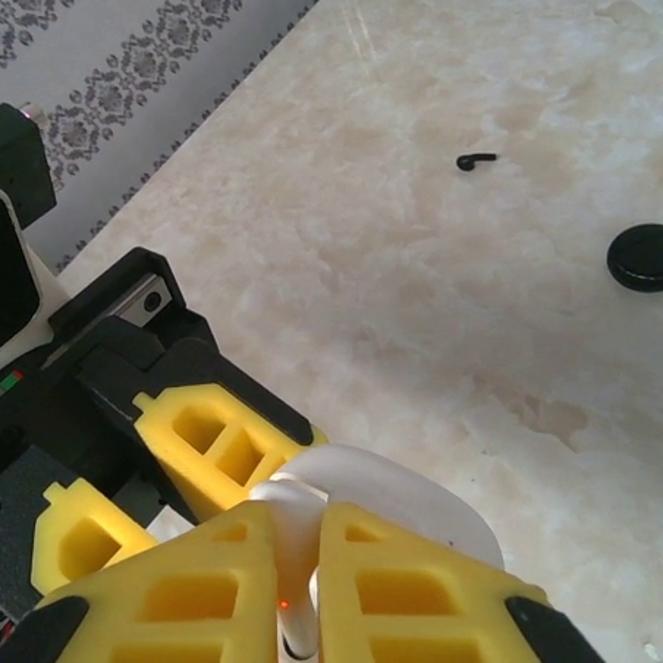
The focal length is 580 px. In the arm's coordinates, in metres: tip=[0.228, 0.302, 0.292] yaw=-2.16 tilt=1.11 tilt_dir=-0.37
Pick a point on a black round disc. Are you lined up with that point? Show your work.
Black round disc: at (650, 258)
Where the gripper would land, going straight down: (507, 660)
Offset right in the image ≈ 0.137 m
Offset up in the image ≈ 0.218 m
Image right, in the arm's axes = (cos(yaw), sin(yaw)) = (cos(-2.16), sin(-2.16)) = (-0.556, -0.831)
Image up, in the arm's axes = (-sin(yaw), cos(yaw)) = (0.831, -0.556)
Move = offset right * image right + offset up * image up = 0.137 * (-0.556, -0.831) + 0.218 * (0.831, -0.556) = (0.105, -0.235) m
New position = tip + move = (0.228, 0.302) + (0.105, -0.235) = (0.333, 0.067) m
Length of the move = sqrt(0.105^2 + (-0.235)^2) = 0.257 m
Lined up (within 0.02 m)? 0.257 >= 0.02, so no
